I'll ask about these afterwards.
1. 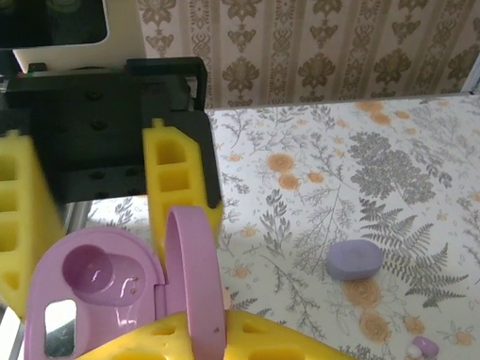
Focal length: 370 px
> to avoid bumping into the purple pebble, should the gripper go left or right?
left
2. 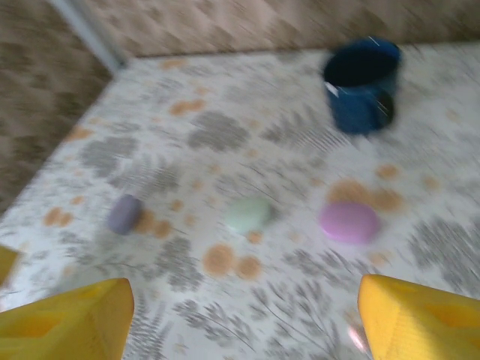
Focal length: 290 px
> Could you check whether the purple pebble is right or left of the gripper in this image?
left
